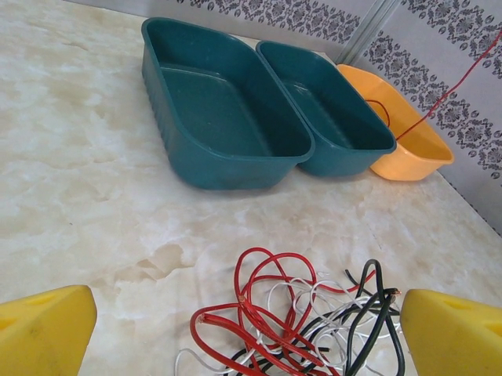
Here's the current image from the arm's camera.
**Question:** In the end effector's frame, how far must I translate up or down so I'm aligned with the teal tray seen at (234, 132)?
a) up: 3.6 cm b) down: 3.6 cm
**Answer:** b

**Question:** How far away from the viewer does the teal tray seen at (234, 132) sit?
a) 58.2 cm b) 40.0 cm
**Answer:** b

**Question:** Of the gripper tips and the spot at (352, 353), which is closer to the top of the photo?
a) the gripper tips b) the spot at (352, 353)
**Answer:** a

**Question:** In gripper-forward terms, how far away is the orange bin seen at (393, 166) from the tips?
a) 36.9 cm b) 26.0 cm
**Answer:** a

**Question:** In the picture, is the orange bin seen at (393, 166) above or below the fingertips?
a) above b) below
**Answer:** a

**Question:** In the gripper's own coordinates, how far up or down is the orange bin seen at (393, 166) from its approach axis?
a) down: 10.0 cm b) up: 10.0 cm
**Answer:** a

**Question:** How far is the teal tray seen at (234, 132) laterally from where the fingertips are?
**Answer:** Left: 1.8 cm

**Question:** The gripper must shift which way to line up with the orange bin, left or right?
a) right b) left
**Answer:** a

